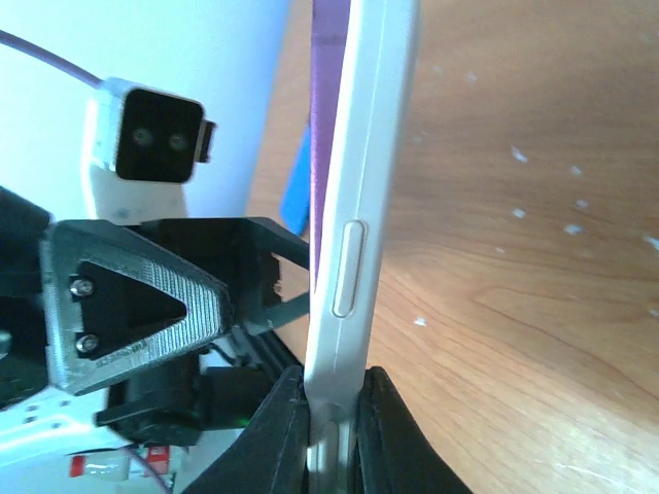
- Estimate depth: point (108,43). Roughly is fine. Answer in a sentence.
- The camera is 556 mm from point (108,43).
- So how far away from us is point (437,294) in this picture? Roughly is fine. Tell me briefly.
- Around 247 mm.
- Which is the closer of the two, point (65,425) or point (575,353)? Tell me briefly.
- Looks like point (575,353).
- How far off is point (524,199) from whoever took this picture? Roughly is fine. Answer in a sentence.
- It's roughly 204 mm from the lens.
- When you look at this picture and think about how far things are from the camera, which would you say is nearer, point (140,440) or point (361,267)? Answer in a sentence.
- That's point (361,267).
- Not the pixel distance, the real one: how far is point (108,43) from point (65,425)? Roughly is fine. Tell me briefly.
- Around 493 mm.
